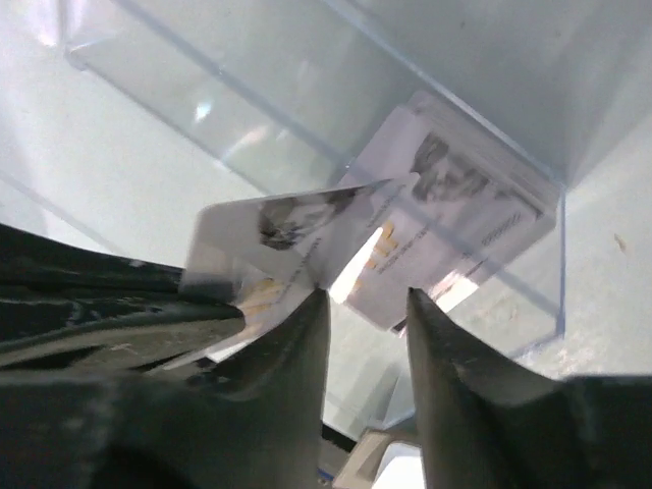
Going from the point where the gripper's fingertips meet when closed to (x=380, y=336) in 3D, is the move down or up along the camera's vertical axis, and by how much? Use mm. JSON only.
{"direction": "down", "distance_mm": 31}

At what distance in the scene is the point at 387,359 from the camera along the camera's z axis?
240 millimetres

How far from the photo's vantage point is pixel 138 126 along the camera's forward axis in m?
0.211

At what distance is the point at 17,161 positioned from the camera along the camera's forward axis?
0.274m

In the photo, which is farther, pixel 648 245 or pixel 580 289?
pixel 580 289

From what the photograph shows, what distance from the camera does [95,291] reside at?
94 millimetres

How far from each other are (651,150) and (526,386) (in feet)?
0.328

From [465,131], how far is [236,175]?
10.6cm

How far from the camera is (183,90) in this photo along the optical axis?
185mm

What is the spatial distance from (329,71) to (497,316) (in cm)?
12.4

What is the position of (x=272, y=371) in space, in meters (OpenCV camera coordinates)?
(-0.010, 0.025, 0.086)

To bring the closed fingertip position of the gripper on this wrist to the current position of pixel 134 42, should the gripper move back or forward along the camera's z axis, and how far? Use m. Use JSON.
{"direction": "forward", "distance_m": 0.032}

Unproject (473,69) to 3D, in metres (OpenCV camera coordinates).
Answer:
(0.045, -0.054, 0.131)

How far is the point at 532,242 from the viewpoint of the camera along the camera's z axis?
146mm

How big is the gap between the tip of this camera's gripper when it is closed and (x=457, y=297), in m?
0.038

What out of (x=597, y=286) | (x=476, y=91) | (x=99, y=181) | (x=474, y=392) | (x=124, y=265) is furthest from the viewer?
(x=99, y=181)

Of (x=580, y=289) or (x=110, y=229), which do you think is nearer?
(x=580, y=289)

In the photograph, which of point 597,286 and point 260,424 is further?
point 597,286

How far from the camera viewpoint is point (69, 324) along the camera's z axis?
0.086m

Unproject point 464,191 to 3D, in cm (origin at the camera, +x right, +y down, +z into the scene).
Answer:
(4.5, -1.7, 13.9)

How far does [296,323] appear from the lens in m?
0.116

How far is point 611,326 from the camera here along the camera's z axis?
16.5 centimetres

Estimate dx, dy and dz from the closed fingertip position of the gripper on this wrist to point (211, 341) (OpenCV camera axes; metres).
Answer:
(-0.046, 0.009, -0.024)

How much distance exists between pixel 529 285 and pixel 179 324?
134mm

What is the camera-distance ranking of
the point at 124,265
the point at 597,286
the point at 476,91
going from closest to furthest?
the point at 124,265 < the point at 476,91 < the point at 597,286

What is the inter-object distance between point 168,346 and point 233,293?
21 mm

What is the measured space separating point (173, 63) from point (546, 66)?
138 mm
